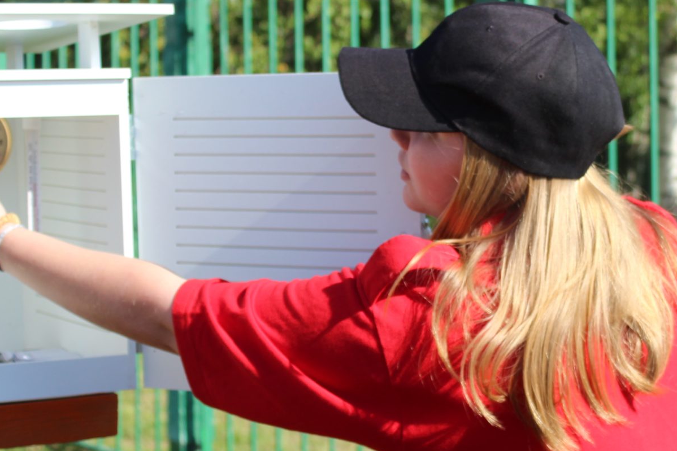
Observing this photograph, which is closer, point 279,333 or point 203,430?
point 279,333

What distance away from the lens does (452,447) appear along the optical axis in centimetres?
148

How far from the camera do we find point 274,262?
2.26 meters

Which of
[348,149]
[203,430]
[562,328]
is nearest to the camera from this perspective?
[562,328]

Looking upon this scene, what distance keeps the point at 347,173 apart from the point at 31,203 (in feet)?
2.50

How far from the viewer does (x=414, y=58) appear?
167 centimetres

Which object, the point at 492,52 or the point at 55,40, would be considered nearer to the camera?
the point at 492,52

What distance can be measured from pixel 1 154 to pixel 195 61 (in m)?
2.07

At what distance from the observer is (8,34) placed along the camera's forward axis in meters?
2.39

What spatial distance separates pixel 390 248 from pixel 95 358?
2.75 feet

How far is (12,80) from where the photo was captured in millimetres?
2054

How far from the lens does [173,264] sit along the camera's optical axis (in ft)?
7.79

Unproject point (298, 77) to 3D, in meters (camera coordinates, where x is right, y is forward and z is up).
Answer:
(-0.07, 2.20, 0.26)

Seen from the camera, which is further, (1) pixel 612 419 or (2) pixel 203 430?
(2) pixel 203 430

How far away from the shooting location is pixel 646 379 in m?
1.53

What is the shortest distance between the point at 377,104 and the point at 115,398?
843 mm

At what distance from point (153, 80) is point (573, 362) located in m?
1.21

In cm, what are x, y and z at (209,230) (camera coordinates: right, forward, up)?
(-24, 234, -1)

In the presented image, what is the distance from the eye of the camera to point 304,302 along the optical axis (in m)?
1.54

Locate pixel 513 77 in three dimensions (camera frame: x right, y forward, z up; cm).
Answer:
(22, 155, 18)

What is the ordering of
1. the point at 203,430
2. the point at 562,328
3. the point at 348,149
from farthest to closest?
the point at 203,430 → the point at 348,149 → the point at 562,328

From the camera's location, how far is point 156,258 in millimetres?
2397

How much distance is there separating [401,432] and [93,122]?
1.16 metres
